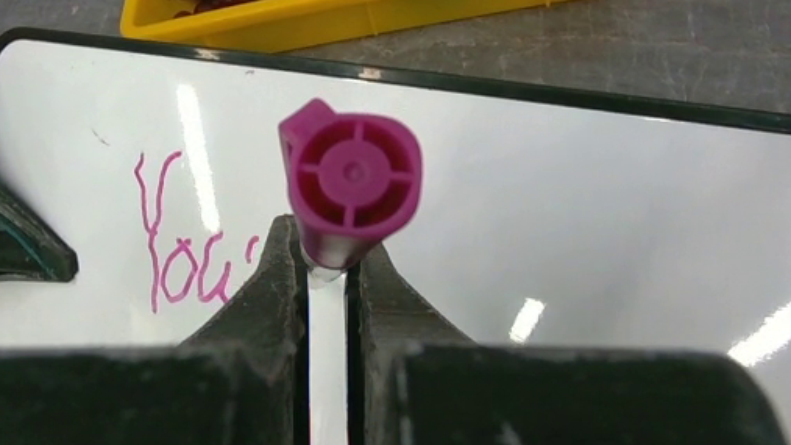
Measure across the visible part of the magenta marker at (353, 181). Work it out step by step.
Physical size ≈ 1.4 cm
Endpoints: (289, 191), (422, 171)
Apparent size = √((422 - 289)² + (191 - 171)²) = 134 px
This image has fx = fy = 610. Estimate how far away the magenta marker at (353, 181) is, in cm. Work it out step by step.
Depth = focal length · physical size / apparent size = 610 · 1.4 / 134 = 6.4 cm
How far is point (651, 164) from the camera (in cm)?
17.7
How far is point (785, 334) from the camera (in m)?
0.17
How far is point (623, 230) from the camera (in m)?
0.18
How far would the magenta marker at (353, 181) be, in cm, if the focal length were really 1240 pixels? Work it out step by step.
Depth = focal length · physical size / apparent size = 1240 · 1.4 / 134 = 13.0 cm
